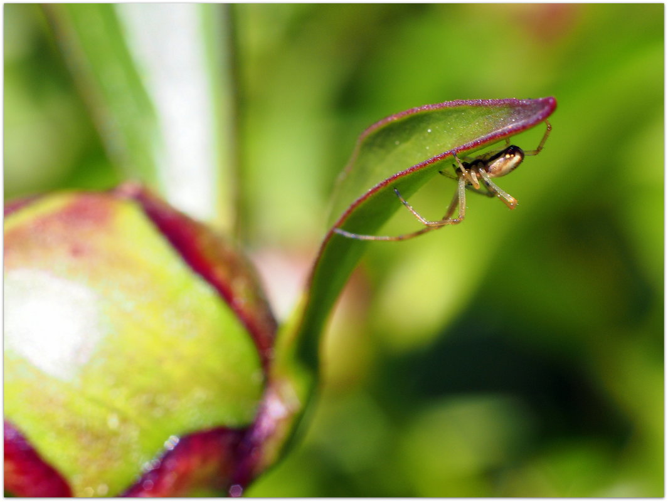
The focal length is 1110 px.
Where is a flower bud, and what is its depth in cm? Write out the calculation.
Pixel: (127, 347)
Edge pixels: (103, 195), (151, 494)
Span in pixels = sqrt((151 - 103)^2 + (494 - 195)^2) = 303 px
True span ≈ 2.5 cm
Depth = focal length * true span / span in pixels = 1110 * 2.5 / 303 = 9.2 cm
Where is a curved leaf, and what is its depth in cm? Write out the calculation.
Pixel: (366, 212)
Edge pixels: (254, 466), (460, 103)
Span in pixels = sqrt((460 - 254)^2 + (466 - 103)^2) = 417 px
True span ≈ 3.0 cm
Depth = focal length * true span / span in pixels = 1110 * 3.0 / 417 = 8.0 cm
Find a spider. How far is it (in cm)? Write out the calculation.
Pixel: (464, 182)
Edge pixels: (352, 238), (551, 130)
Span in pixels = sqrt((551 - 352)^2 + (238 - 130)^2) = 226 px
True span ≈ 2.1 cm
Depth = focal length * true span / span in pixels = 1110 * 2.1 / 226 = 10.3 cm
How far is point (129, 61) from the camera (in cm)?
11.3
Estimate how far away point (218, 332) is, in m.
0.093
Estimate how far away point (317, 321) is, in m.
0.091
